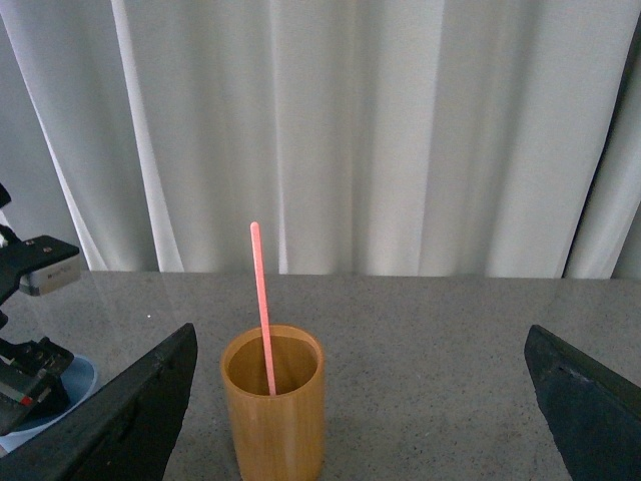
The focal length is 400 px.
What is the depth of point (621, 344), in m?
0.504
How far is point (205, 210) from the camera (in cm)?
60.7
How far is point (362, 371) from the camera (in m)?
0.467
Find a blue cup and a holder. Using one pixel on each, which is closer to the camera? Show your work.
Blue cup: at (73, 382), depth ~ 34.3 cm
Holder: at (273, 411), depth ~ 28.5 cm
Compare the depths: 28.5 < 34.3
Closer: holder
